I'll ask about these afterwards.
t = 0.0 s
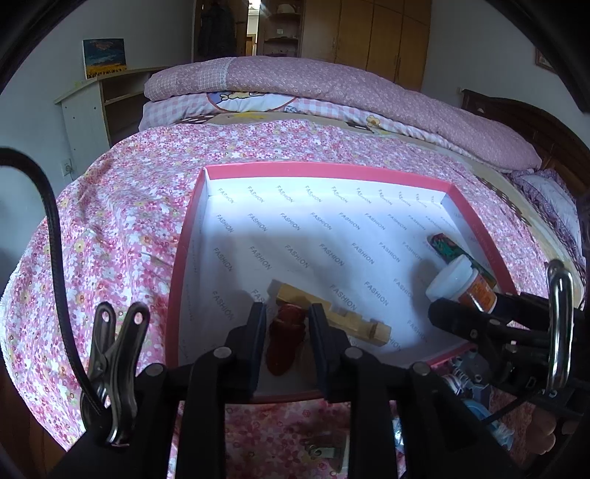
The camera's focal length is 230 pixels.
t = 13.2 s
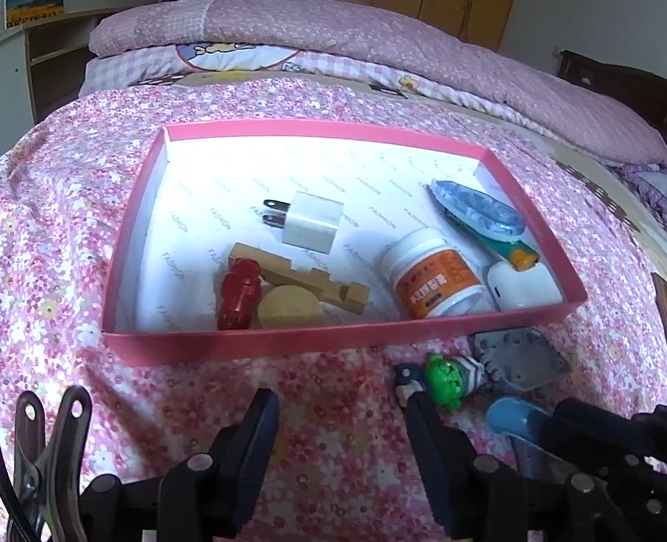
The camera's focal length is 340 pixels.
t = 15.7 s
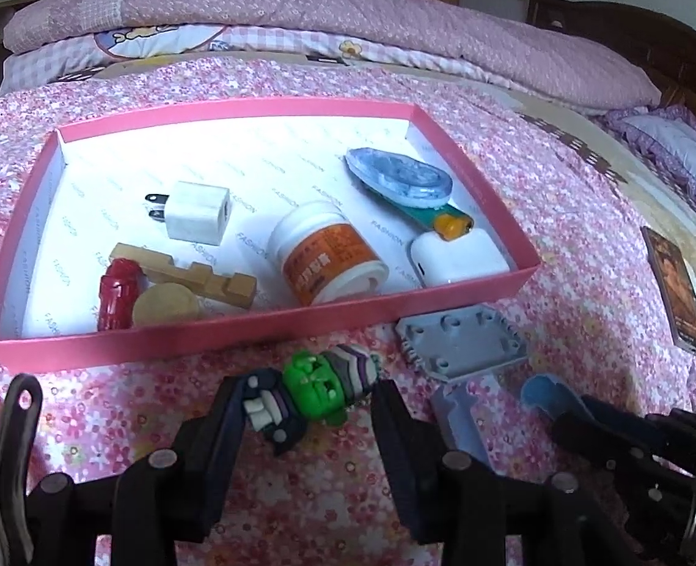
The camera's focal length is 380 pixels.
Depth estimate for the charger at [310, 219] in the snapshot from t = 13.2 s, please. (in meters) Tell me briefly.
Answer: Roughly 0.180 m.
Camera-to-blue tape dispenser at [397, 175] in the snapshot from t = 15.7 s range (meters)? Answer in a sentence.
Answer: The camera is 0.210 m from the blue tape dispenser at [397, 175] in the snapshot from t = 15.7 s.
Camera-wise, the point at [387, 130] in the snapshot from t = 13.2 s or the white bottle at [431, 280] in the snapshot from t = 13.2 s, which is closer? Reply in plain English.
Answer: The white bottle at [431, 280] in the snapshot from t = 13.2 s, it seems.
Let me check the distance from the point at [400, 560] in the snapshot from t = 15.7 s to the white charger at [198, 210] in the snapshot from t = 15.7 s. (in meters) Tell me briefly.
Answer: Somewhere around 0.181 m.
